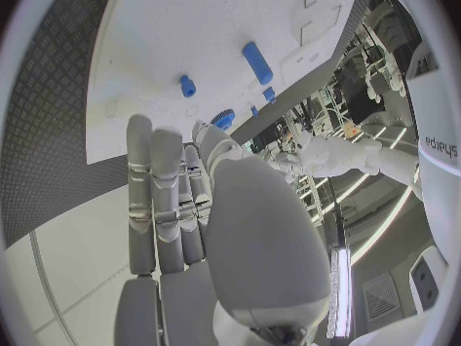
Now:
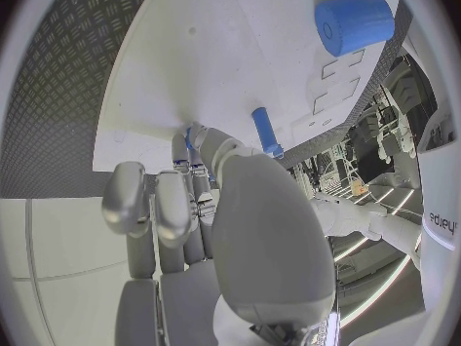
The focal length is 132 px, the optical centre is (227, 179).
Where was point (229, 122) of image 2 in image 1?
[221, 64]
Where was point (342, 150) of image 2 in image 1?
[331, 94]
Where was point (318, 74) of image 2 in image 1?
[301, 4]
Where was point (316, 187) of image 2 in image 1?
[309, 131]
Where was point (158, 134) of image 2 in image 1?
[151, 93]
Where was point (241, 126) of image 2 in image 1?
[233, 67]
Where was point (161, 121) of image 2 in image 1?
[153, 75]
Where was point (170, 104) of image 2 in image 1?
[162, 52]
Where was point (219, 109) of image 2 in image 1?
[211, 50]
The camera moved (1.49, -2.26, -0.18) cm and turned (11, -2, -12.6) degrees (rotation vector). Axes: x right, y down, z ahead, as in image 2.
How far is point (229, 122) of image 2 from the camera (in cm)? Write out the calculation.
In image 1: (221, 64)
Lens distortion: too large to triangulate
Depth by eye ~ 13.9 cm
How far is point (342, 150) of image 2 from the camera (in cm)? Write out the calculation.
In image 1: (331, 94)
Lens distortion: too large to triangulate
Depth by eye ~ 211.3 cm
